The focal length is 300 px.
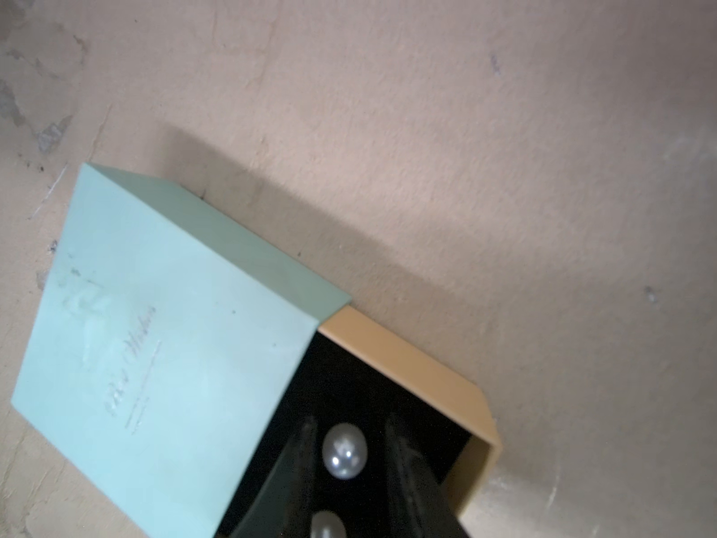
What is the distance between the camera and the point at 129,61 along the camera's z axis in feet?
0.438

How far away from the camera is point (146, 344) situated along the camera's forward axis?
9.9 cm

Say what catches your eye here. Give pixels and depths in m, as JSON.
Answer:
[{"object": "earrings", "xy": [343, 451], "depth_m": 0.091}]

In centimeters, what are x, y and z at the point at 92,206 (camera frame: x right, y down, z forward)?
(-9.3, -2.0, 10.2)

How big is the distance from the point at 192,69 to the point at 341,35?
0.067 metres

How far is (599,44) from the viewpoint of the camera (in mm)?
92

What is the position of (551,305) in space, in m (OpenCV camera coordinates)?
(0.062, 0.011, 0.099)

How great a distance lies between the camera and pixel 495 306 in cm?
10.3

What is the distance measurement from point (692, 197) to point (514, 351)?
0.210 ft

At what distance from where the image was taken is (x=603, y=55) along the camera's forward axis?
92mm

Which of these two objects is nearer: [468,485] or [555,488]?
[468,485]

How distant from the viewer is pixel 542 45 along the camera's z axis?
0.313 ft

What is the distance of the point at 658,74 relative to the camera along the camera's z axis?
0.089 metres

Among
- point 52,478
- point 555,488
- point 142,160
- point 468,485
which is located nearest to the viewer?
point 468,485

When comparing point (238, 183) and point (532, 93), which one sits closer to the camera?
point (532, 93)

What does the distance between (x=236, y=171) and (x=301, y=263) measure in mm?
46

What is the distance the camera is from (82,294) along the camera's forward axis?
104mm

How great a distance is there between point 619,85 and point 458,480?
4.66 inches
